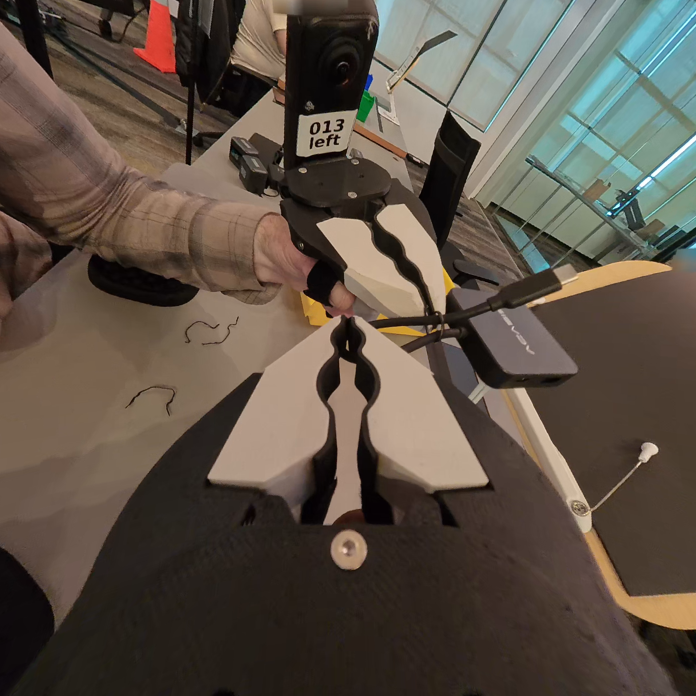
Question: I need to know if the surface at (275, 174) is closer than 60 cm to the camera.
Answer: No

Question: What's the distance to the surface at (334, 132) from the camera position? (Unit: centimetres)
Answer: It's 19.4 cm away.

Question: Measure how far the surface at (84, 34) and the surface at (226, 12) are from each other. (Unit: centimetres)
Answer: It comes to 198.8 cm.

